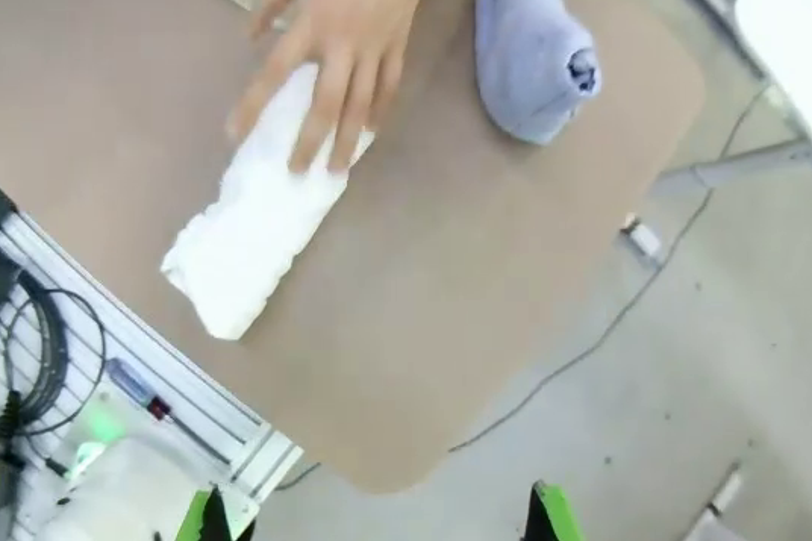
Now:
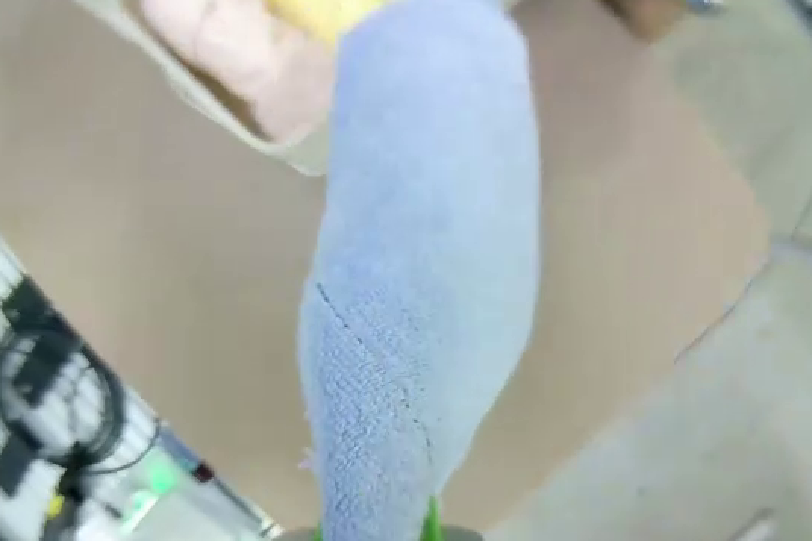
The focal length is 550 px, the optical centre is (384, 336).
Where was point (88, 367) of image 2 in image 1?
[26, 303]
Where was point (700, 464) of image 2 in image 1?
[659, 425]
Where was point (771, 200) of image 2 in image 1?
[683, 158]
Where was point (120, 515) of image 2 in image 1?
[63, 472]
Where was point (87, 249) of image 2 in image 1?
[42, 125]
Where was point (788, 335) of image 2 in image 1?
[721, 286]
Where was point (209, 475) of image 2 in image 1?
[165, 410]
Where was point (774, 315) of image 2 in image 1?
[704, 268]
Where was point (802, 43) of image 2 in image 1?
[691, 15]
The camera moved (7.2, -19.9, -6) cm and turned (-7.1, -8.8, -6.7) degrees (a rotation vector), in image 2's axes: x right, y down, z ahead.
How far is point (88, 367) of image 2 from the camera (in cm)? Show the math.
Same point in image 1: (26, 303)
Lens distortion: too large to triangulate
Estimated depth ≈ 67.2 cm
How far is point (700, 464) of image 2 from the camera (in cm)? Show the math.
Same point in image 1: (659, 425)
Lens distortion: too large to triangulate
Estimated depth ≈ 150.5 cm
